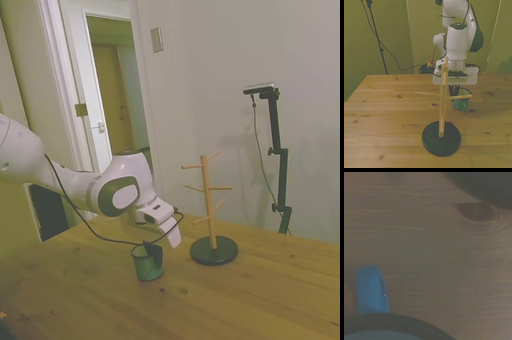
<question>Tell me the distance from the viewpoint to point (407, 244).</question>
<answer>roughly 19.2 centimetres</answer>
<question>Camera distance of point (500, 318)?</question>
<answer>roughly 18.8 centimetres</answer>
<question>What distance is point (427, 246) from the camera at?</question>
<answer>roughly 19.3 centimetres</answer>
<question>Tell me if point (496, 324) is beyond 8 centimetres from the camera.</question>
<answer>yes</answer>
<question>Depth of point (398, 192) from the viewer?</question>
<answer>roughly 19.9 centimetres</answer>
